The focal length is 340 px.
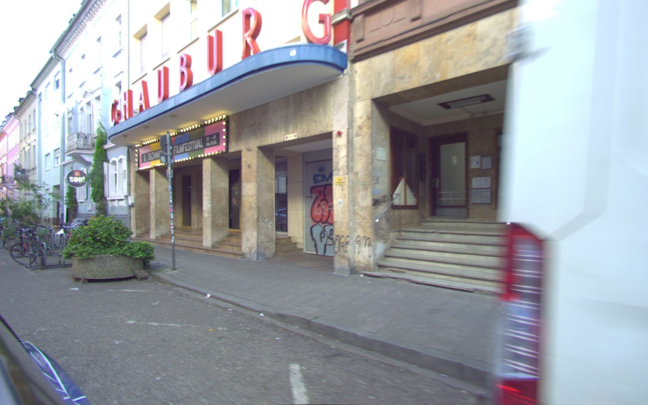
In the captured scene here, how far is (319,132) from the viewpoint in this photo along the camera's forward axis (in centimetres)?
734

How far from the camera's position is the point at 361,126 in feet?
22.2

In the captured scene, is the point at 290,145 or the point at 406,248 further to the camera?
the point at 290,145

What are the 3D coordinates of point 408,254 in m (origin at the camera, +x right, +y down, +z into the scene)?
(1.81, 1.04, 6.80)

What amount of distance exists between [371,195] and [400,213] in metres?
1.63

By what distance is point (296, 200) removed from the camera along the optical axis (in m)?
10.2

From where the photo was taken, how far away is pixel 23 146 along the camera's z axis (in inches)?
1405

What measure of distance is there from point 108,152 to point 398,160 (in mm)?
15572

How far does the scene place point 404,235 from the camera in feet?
24.5

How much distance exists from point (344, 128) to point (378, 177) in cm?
119

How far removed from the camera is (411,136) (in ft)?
28.3

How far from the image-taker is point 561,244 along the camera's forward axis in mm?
4615

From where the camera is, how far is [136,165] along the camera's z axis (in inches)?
562

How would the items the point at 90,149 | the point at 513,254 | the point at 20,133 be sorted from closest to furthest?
1. the point at 513,254
2. the point at 90,149
3. the point at 20,133

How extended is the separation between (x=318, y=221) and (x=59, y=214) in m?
25.1

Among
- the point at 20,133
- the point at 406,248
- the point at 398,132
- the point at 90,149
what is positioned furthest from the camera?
the point at 20,133

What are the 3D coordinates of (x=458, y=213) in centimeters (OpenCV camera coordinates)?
(364, 32, 877)

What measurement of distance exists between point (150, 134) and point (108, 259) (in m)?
6.35

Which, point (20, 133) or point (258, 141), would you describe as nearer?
point (258, 141)

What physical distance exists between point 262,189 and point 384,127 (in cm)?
366

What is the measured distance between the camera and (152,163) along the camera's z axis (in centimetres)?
1321

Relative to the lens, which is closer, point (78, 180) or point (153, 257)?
point (153, 257)

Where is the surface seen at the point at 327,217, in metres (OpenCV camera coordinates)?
(0.24, 0.44, 9.48)
